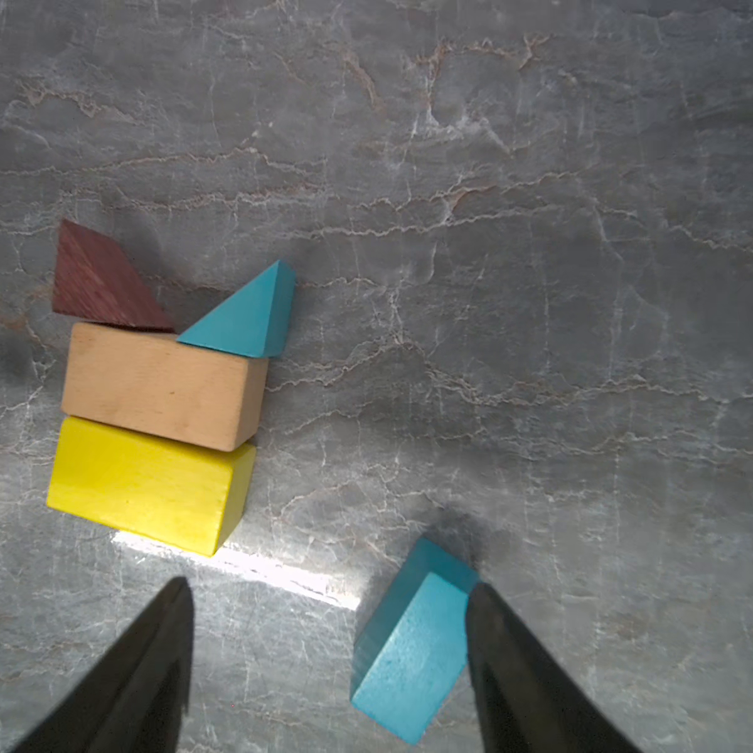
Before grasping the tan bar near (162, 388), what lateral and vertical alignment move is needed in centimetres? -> Left 5.3 cm and up 2.0 cm.
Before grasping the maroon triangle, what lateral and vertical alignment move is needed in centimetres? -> Left 7.4 cm and up 4.7 cm.
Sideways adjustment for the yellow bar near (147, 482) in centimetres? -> Left 5.9 cm.
